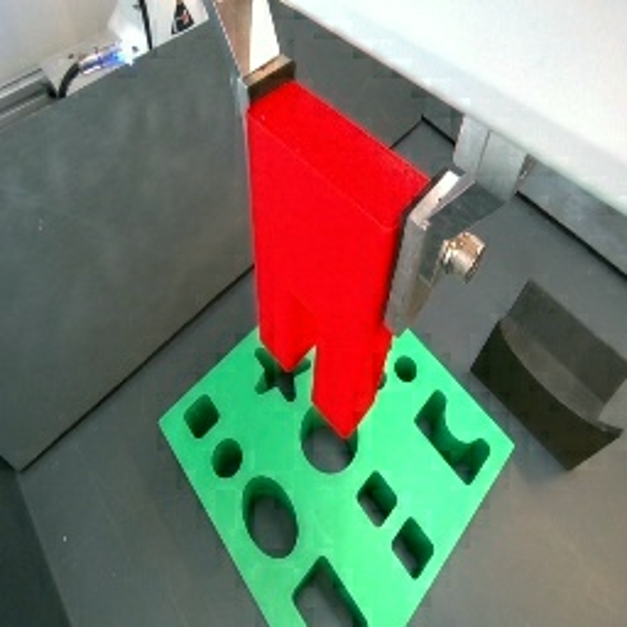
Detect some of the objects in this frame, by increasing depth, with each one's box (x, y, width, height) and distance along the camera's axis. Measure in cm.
green board with holes: [162, 331, 350, 296], 31.5 cm
black curved block: [473, 282, 154, 188], 43.0 cm

